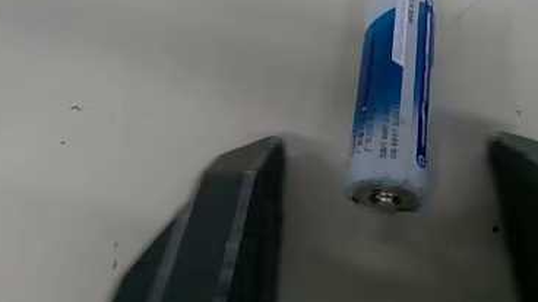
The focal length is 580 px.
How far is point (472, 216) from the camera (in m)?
0.101
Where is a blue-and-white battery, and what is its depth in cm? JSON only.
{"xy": [385, 178], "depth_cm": 9.2}
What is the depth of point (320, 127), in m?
0.112
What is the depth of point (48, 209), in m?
0.105
